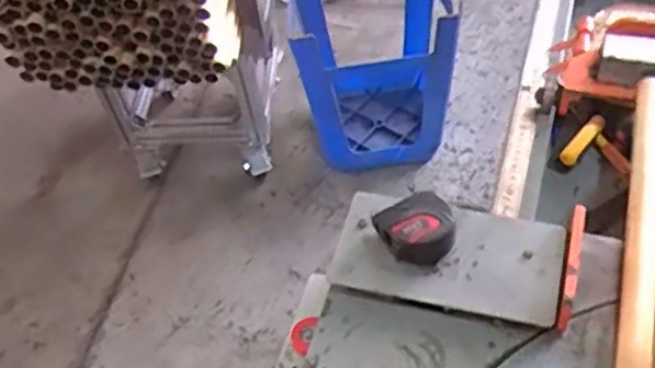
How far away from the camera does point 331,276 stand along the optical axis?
2.204 ft

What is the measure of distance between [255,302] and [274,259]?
10.0 cm

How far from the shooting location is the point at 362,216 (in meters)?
0.70

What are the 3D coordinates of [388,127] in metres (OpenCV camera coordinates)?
(0.143, -0.131, 1.717)

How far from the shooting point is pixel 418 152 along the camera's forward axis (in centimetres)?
160.8

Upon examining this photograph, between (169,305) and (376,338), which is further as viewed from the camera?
(169,305)

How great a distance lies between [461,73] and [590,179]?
3.168 feet

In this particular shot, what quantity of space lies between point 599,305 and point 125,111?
112.8 cm

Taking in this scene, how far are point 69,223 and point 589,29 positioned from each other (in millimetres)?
1094

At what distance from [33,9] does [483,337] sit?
84.3 cm

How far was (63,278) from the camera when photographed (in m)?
1.49

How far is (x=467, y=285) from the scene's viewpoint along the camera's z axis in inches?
25.58

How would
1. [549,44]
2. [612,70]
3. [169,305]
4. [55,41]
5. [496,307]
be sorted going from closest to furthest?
1. [496,307]
2. [612,70]
3. [549,44]
4. [55,41]
5. [169,305]

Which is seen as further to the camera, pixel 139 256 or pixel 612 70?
pixel 139 256

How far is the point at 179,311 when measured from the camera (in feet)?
4.77

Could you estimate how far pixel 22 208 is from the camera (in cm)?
163.5

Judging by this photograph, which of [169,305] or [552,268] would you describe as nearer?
[552,268]

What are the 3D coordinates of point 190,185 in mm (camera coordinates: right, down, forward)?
(-298, 4, 1627)

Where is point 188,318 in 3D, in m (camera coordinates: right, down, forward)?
(-0.268, 0.259, 1.445)

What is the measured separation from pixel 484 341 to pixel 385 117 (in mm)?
1138

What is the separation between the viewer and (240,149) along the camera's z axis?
1680 mm

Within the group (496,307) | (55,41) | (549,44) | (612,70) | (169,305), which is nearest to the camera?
(496,307)

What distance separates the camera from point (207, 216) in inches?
62.55
